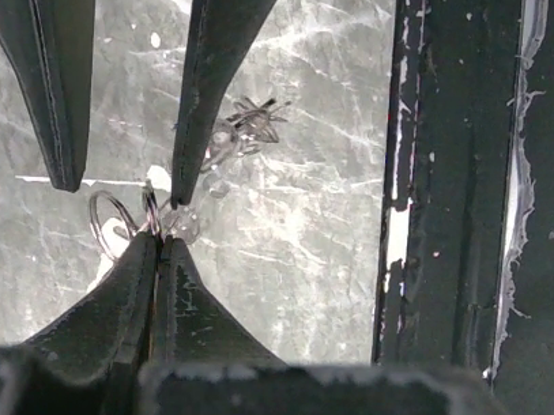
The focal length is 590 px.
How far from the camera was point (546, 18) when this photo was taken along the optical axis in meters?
0.328

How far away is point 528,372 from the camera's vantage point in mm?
349

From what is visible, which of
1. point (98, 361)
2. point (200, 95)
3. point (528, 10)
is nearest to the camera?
point (98, 361)

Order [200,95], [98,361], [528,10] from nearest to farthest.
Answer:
1. [98,361]
2. [200,95]
3. [528,10]

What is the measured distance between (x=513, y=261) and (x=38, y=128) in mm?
286

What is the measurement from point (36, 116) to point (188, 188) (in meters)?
0.040

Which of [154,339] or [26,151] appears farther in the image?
[26,151]

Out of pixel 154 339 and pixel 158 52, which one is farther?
pixel 158 52

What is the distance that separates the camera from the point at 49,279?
1.138 feet

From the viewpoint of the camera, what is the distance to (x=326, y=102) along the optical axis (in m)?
0.336

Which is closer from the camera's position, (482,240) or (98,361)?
(98,361)

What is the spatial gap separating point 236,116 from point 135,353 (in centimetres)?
26.8

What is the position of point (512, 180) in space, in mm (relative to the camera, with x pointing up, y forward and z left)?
(15, 338, -125)

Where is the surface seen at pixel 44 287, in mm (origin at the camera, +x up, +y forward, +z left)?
(-50, 347, 143)

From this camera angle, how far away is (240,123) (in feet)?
1.104

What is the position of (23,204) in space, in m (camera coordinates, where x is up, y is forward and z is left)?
(0.001, 0.342, 0.155)

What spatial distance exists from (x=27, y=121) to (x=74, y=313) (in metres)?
0.280

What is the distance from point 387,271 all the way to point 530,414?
0.109 meters

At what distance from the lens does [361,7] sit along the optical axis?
1.083 feet

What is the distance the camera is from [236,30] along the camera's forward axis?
107mm

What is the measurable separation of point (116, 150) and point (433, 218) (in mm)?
185

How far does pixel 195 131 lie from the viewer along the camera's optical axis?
127 mm

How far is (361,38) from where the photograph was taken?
1.090ft
